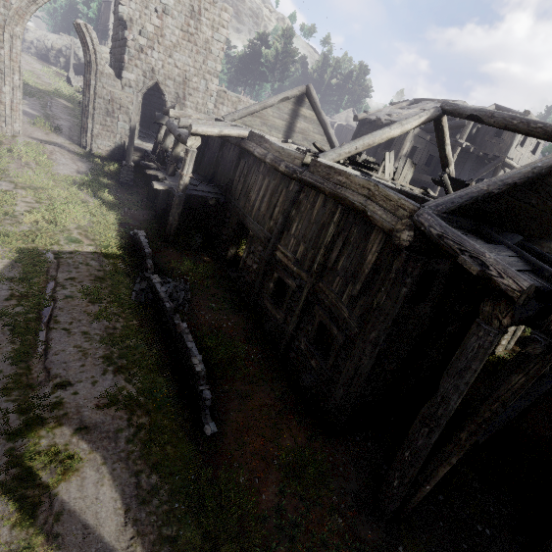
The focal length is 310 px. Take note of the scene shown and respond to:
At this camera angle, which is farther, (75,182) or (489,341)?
(75,182)

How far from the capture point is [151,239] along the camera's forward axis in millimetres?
13781

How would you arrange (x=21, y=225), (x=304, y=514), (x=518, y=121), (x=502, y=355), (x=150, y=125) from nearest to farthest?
(x=304, y=514), (x=518, y=121), (x=21, y=225), (x=502, y=355), (x=150, y=125)

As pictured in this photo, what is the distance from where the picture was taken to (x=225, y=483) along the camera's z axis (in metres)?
6.16

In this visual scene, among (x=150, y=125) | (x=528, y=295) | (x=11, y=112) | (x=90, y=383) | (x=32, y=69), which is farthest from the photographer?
(x=32, y=69)

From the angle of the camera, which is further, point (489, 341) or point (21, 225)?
point (21, 225)

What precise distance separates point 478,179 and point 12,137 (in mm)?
23735

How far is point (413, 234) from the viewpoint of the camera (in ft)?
21.2

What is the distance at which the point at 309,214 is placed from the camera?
31.3 feet

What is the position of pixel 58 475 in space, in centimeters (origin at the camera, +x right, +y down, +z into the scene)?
(-366, 335, 535)

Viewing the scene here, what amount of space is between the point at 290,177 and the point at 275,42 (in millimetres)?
53219

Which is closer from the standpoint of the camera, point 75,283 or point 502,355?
point 75,283

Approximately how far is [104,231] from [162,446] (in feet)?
31.2

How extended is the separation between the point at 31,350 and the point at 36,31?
70060 millimetres

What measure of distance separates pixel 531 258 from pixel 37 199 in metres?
17.0

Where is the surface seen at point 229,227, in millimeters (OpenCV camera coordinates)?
(-2029, -2137, 13909)

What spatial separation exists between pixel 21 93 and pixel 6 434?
66.3ft

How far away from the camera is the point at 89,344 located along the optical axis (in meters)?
7.93

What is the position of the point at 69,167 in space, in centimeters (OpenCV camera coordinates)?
(-1116, -589, 1711)

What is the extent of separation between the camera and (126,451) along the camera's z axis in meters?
6.04

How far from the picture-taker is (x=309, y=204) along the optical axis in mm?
9590

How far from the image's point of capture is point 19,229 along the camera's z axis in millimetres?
11052

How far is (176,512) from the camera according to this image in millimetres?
5532
